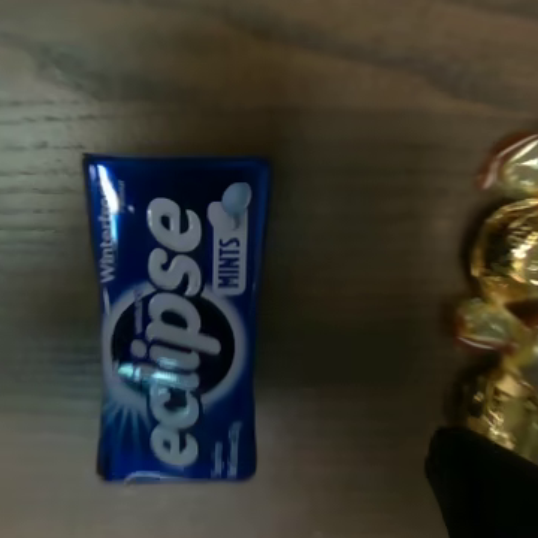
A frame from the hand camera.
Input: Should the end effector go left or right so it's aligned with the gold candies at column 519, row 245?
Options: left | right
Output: right
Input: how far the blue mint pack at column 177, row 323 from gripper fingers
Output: 0.021 metres
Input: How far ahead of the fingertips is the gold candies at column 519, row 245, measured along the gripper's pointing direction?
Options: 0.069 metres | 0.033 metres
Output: 0.033 metres
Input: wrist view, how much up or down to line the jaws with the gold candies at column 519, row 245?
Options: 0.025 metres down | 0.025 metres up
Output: 0.025 metres up
